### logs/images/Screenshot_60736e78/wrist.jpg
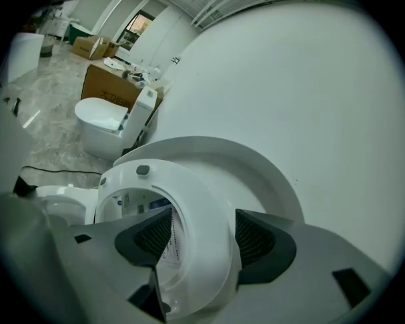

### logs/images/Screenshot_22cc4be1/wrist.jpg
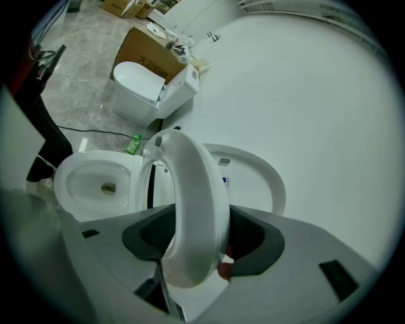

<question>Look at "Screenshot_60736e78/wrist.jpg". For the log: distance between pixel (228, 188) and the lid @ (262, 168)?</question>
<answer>5.7 centimetres</answer>
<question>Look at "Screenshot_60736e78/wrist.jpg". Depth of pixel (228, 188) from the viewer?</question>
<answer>14.5 centimetres</answer>
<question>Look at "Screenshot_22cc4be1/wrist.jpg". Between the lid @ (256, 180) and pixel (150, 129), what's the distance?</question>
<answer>113.7 centimetres</answer>
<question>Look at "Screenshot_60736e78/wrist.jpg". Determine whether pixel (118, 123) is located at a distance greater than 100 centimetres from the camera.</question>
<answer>no</answer>
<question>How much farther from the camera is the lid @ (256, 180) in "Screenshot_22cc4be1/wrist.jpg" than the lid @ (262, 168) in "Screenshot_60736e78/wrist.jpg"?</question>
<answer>18.1 centimetres</answer>
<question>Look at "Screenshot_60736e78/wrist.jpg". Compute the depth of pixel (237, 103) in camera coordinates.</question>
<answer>23.1 centimetres</answer>
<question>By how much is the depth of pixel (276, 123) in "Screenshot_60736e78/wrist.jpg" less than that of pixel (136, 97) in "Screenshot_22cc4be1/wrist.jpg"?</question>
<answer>39.3 centimetres</answer>
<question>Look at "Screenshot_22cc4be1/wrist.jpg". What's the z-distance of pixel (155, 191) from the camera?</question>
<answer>41.5 centimetres</answer>
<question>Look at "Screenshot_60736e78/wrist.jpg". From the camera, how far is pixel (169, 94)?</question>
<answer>77.6 centimetres</answer>
